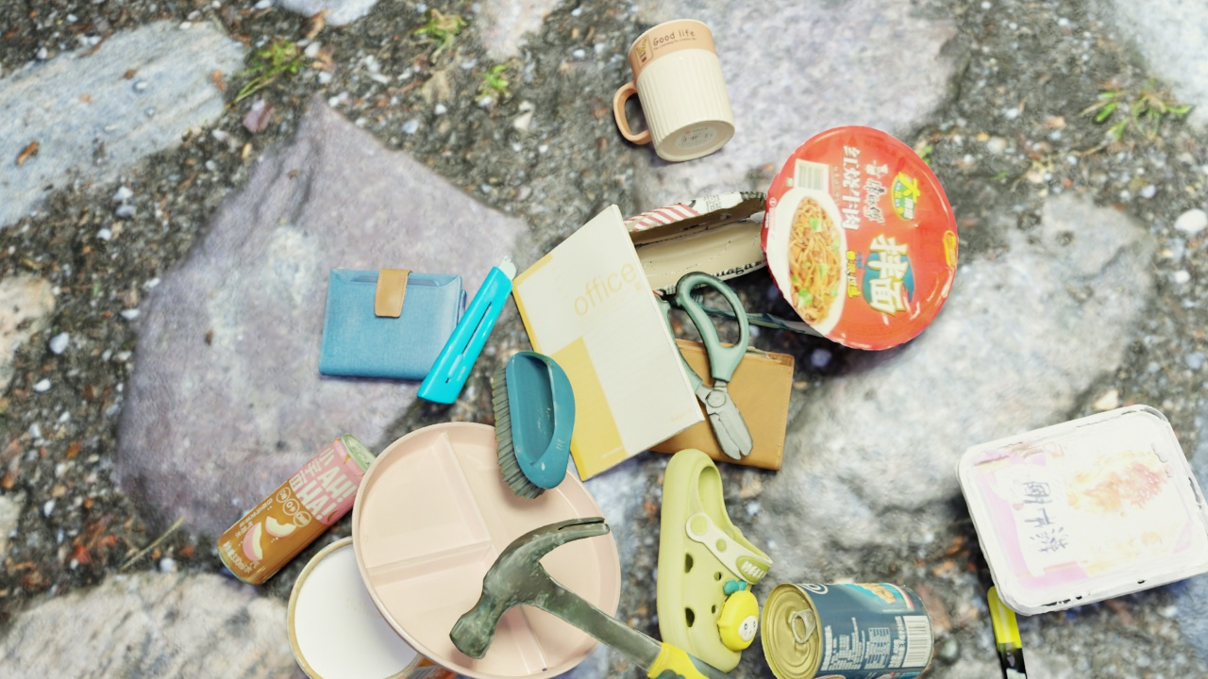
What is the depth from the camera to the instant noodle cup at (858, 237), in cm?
75.6
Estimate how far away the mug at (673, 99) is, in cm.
83.6
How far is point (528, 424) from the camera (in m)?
0.72
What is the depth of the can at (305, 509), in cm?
77.5
